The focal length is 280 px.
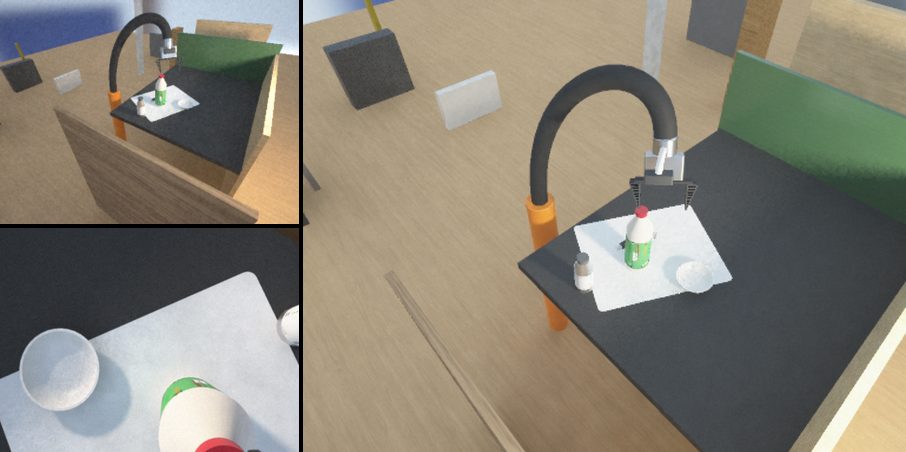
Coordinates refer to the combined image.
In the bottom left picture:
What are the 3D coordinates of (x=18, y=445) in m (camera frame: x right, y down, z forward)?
(-0.167, 0.135, 0.351)

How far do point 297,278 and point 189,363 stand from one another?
0.168 metres

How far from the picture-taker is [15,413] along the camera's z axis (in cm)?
35.4

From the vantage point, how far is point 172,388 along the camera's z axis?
27.5 centimetres

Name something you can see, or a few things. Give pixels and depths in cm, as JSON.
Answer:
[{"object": "bowl", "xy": [59, 369], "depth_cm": 35.0}, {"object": "bottle", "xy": [202, 422], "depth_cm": 17.0}]

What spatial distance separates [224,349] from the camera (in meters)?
0.343

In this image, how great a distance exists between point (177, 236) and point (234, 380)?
19.6 centimetres

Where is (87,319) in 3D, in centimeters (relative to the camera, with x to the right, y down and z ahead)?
(-8.1, -2.6, 35.7)

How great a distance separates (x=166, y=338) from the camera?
34.8cm

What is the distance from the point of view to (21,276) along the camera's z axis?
36.5 centimetres

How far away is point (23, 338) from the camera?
0.360 meters

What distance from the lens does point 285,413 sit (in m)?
0.334

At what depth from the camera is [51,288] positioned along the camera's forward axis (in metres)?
0.362

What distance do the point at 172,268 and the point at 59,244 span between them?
0.154 meters

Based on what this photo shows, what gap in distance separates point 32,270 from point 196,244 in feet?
0.714
